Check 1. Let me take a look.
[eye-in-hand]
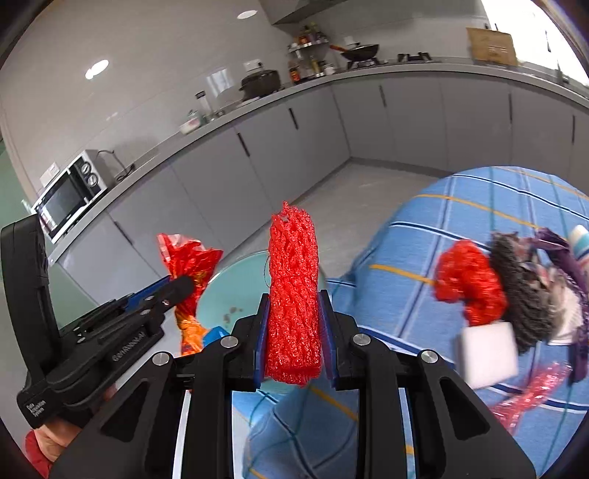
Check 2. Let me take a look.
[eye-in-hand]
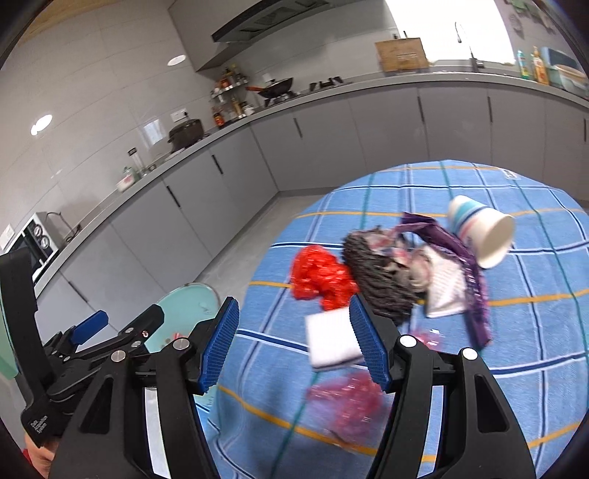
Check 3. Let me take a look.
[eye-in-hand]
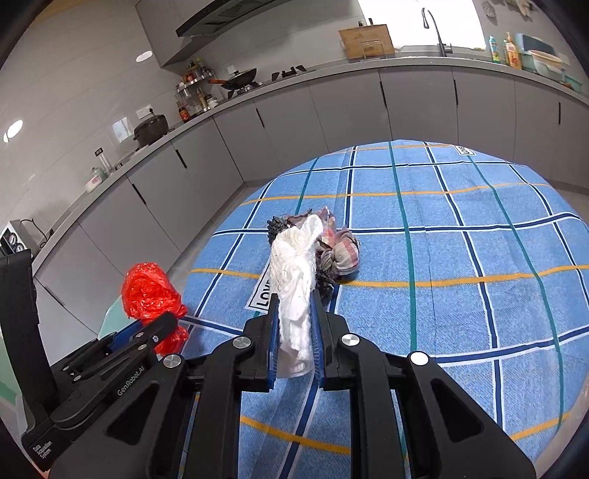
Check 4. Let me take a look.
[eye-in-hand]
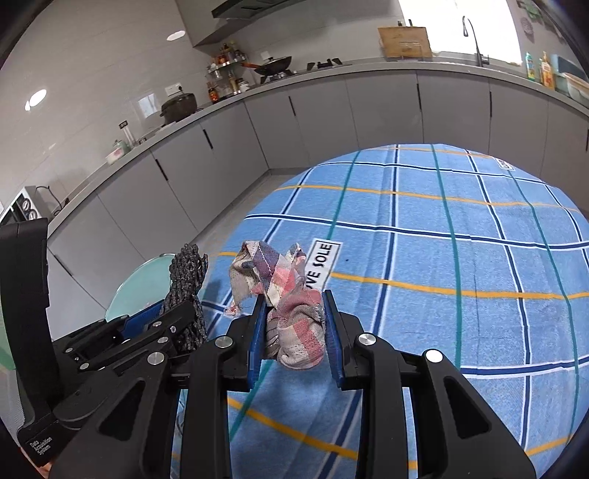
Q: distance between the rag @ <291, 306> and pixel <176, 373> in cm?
6

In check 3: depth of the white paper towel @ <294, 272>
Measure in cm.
13

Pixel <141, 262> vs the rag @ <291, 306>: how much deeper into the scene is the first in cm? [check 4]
101

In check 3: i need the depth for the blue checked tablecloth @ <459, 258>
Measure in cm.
19

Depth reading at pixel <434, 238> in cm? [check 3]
23

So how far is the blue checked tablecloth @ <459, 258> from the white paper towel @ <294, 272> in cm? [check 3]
19

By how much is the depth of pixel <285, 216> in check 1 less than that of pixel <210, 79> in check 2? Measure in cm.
163

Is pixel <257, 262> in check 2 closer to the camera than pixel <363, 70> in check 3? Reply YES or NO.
NO.

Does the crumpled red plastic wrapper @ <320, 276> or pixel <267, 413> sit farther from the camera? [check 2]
crumpled red plastic wrapper @ <320, 276>

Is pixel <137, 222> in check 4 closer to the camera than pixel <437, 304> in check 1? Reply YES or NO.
NO.

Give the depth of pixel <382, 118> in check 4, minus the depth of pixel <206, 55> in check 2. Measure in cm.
-33

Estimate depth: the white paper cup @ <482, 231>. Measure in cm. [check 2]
18

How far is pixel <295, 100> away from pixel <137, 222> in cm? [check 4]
124

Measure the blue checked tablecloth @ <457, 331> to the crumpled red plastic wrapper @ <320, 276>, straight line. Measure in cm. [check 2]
16

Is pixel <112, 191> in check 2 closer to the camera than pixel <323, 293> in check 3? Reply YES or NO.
NO.

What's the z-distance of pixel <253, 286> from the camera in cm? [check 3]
27

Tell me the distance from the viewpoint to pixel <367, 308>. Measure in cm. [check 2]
10

